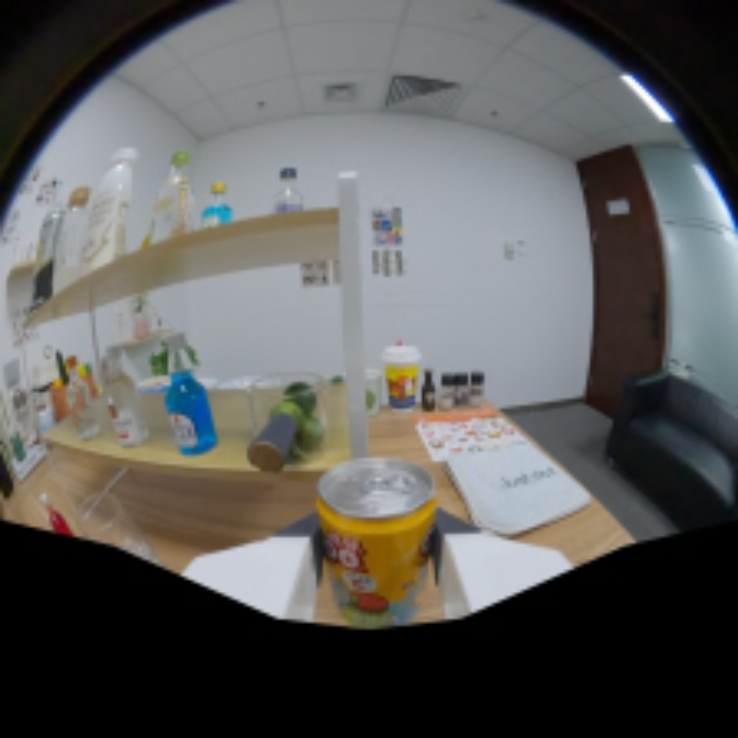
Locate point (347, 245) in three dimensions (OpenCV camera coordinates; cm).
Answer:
(-1.2, -7.0, 14.9)

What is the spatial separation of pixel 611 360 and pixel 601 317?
0.417 metres

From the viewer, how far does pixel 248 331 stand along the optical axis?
1925 millimetres

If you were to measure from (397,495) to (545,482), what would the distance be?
1.207 feet

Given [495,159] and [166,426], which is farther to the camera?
[495,159]

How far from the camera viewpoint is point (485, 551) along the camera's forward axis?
7.3 centimetres

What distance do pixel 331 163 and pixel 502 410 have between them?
238.9cm

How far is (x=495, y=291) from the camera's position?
1997 mm

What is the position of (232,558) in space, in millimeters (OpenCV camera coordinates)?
(-43, 60, 69)

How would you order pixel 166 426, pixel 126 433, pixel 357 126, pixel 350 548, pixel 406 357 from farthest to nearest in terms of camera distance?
pixel 357 126
pixel 406 357
pixel 166 426
pixel 126 433
pixel 350 548

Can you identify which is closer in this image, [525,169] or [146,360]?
[146,360]

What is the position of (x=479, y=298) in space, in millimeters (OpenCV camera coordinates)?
(825, -547, 2000)

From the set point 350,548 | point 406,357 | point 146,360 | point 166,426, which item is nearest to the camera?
point 350,548

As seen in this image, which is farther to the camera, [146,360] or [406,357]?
[146,360]

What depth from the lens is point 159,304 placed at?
1457 mm

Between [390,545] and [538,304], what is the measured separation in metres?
2.486

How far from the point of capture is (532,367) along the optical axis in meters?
2.186

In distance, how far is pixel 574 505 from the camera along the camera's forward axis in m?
0.279

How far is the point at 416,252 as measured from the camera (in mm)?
1885

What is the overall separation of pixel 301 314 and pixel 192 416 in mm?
1822

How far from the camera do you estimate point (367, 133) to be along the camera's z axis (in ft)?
5.273

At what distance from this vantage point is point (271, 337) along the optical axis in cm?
195.5

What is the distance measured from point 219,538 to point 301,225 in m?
0.362
